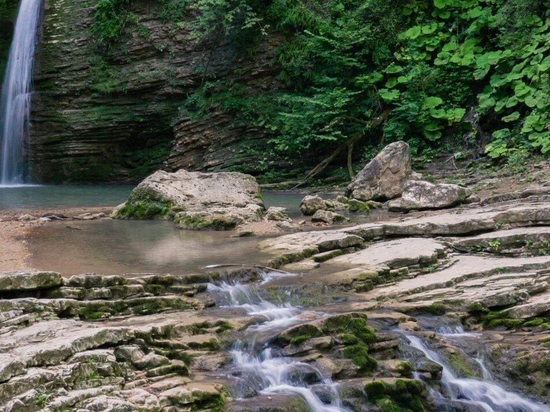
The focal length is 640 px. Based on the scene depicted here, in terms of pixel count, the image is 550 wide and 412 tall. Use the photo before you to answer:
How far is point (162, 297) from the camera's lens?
21.4 ft

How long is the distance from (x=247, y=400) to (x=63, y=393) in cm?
149

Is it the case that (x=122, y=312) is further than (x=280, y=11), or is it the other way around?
(x=280, y=11)

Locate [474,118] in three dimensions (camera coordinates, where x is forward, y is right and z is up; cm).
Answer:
(1476, 437, 195)

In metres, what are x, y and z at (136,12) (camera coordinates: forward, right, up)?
(17.87, -3.95, 5.49)

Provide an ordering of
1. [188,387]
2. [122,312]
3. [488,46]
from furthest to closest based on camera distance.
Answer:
1. [488,46]
2. [122,312]
3. [188,387]

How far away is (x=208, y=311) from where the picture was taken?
21.4 feet

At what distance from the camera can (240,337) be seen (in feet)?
19.6

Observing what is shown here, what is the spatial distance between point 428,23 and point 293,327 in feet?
39.6

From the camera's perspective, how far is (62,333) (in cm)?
504

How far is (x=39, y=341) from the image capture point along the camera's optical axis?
4822 millimetres

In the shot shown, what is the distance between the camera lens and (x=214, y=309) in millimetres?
6621

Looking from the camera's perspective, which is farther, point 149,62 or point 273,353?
point 149,62

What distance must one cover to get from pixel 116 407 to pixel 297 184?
38.1 ft

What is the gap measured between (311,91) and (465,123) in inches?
150

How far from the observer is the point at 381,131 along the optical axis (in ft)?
51.7

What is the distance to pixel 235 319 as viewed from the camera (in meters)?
6.31

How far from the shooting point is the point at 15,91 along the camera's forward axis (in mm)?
18049

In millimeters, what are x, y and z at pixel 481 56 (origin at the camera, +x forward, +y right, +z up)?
(14975, 4597, 3378)

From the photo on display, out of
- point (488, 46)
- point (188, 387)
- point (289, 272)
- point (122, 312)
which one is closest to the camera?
point (188, 387)

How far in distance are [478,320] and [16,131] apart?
1516 cm

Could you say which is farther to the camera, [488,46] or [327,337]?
[488,46]

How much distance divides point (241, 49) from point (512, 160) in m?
7.63
